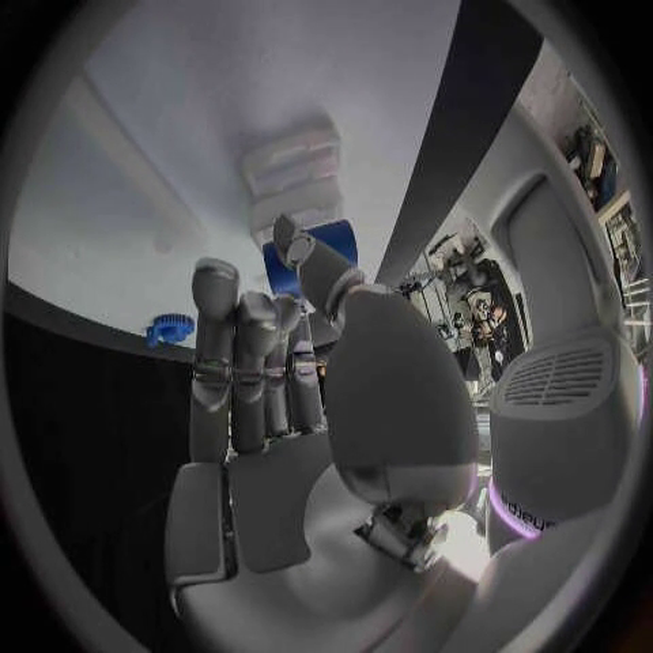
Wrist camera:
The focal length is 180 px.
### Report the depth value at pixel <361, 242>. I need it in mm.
Approx. 189 mm

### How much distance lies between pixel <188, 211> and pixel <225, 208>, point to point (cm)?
Approx. 2.6 cm

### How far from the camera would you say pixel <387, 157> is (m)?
Approx. 0.102 m

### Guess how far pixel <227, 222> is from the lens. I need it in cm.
Approx. 11.8 cm

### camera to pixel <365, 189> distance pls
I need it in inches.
Approx. 5.0 in

